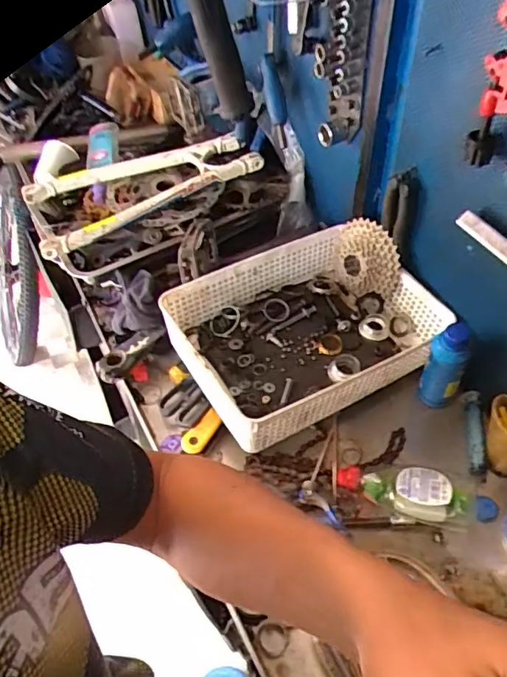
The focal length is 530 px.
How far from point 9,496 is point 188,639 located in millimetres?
1149

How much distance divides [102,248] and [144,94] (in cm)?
51.5

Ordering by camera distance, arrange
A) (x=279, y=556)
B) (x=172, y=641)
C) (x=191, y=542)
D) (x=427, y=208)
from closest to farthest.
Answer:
(x=279, y=556), (x=191, y=542), (x=427, y=208), (x=172, y=641)

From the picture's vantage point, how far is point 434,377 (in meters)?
0.694

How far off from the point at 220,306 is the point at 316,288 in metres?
0.151

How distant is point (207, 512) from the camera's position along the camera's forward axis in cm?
36.8

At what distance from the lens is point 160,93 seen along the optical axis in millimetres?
1103

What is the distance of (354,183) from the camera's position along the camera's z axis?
2.835 ft

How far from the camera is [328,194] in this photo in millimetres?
937

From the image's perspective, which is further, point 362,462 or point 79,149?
point 79,149

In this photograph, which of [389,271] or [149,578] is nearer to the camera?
[389,271]

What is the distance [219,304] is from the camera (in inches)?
30.88

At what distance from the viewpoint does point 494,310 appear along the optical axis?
26.04 inches

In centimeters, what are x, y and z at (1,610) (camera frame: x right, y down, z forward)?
(-13.4, 14.4, 28.1)

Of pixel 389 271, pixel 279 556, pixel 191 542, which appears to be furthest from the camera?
pixel 389 271

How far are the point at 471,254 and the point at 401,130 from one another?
18.8cm

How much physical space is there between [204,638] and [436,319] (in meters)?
0.986

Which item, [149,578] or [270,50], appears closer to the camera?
[270,50]

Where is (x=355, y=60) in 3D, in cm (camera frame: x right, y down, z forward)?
(13.0, -35.4, 67.3)

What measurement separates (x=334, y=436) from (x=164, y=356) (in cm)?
29.1

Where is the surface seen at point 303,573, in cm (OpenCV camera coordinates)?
(2.6, 12.0, 27.1)

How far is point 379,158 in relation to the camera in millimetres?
757

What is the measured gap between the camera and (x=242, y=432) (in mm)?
623
